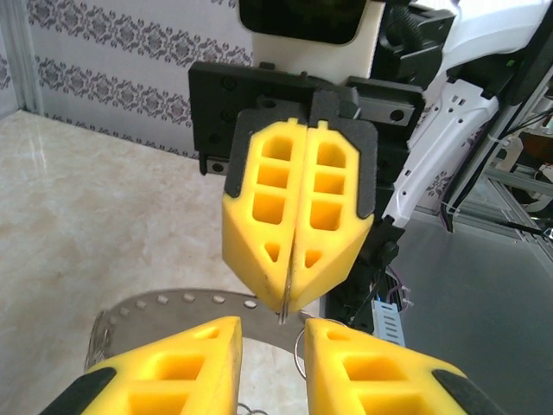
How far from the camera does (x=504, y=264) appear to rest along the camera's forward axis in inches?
28.02

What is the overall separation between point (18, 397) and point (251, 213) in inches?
14.76

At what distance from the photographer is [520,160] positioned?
3.768 feet

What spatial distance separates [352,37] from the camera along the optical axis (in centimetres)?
12.9

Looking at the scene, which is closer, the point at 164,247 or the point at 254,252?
the point at 254,252

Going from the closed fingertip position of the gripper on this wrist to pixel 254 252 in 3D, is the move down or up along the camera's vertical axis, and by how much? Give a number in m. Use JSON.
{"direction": "up", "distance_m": 0.021}

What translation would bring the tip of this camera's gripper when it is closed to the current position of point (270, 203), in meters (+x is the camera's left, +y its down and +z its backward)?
(0.001, -0.037, -0.021)

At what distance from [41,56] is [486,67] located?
0.866 meters

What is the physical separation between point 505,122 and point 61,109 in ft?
3.223

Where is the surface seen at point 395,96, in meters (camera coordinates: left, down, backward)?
(-0.055, -0.050, -0.148)

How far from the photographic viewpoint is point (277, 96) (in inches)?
5.53

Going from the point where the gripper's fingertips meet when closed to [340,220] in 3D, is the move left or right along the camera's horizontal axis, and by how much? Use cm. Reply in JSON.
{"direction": "right", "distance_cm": 2.2}

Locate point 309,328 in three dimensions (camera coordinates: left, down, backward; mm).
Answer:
(-10, 29, -84)

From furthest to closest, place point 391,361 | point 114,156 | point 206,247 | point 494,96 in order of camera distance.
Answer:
point 114,156 > point 206,247 > point 494,96 > point 391,361

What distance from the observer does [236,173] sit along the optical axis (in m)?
0.115

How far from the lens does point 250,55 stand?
27.00 inches

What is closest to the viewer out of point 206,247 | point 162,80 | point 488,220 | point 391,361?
point 391,361

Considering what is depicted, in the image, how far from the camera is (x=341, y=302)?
0.511 meters

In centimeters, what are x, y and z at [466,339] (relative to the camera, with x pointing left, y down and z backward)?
(-30.5, 20.1, -52.4)

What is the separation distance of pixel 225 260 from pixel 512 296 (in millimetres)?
707

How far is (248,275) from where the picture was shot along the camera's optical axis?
114 mm

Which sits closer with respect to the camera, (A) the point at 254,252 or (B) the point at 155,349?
(B) the point at 155,349

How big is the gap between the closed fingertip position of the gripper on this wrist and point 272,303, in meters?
0.015

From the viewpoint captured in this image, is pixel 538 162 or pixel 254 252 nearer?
pixel 254 252

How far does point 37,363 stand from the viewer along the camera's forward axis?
0.358 metres

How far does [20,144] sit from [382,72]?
0.709 m

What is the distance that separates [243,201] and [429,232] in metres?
0.730
